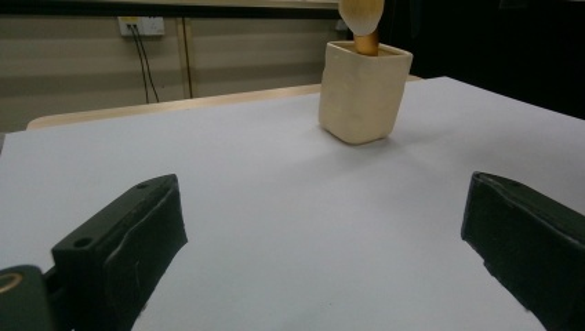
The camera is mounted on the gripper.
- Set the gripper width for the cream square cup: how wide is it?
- 94 mm
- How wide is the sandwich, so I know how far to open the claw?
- I don't see any sandwich in this image.
